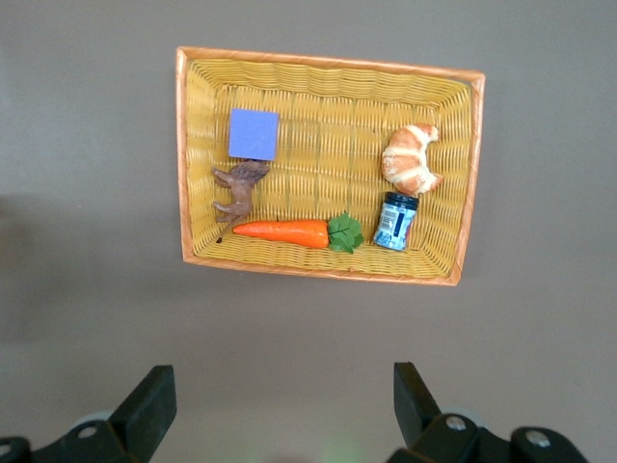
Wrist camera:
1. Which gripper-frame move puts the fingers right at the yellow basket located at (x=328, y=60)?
right by 3.5cm / up by 23.7cm / forward by 32.5cm
